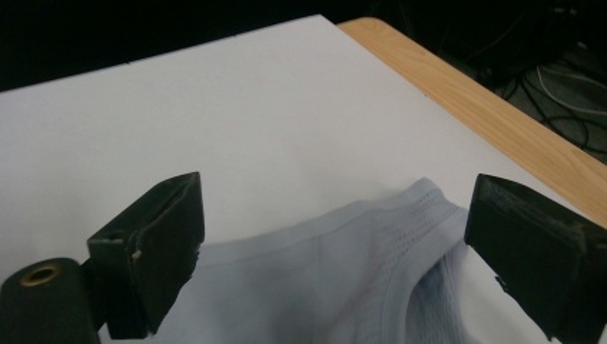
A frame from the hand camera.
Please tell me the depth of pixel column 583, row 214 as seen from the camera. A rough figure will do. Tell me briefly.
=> Its depth is about 10 in.
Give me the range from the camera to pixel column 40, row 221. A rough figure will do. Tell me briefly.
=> I'd estimate 8 in.
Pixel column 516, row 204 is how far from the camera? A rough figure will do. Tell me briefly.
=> Close to 3 in.
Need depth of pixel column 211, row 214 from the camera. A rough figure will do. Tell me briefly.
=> It's 9 in away.
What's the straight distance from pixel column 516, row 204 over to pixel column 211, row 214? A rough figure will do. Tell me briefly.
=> Best guess: 7 in.
